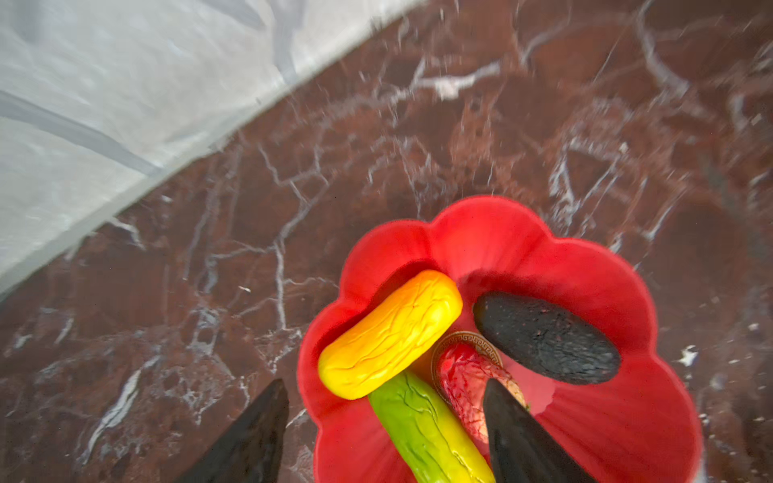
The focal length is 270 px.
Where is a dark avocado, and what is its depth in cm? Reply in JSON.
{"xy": [535, 331], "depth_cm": 18.5}
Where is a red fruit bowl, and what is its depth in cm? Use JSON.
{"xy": [626, 426], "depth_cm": 18.6}
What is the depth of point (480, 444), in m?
0.202
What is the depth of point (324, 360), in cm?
19.8
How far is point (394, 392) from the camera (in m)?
0.205
